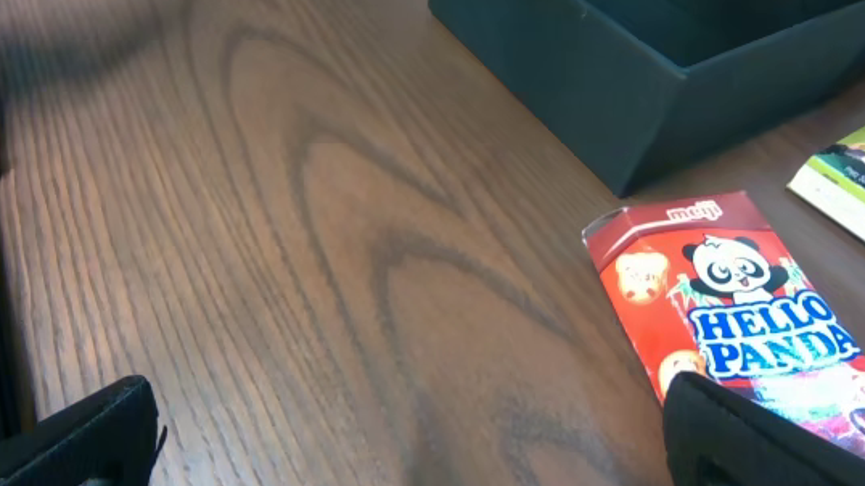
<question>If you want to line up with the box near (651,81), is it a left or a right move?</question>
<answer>right</answer>
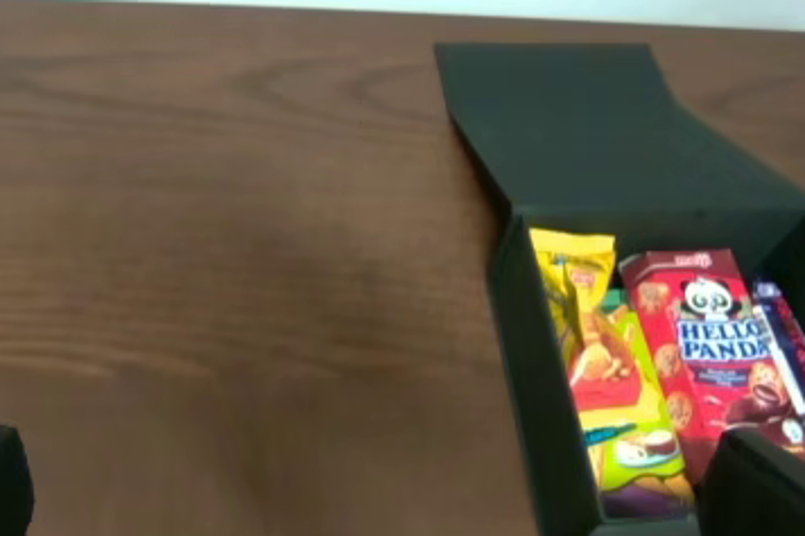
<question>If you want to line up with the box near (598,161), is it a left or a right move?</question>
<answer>right</answer>
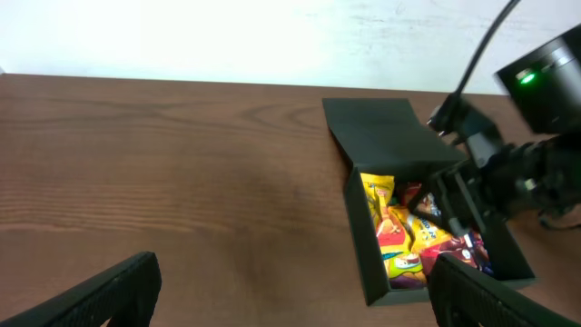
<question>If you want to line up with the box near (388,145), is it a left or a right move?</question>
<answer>right</answer>
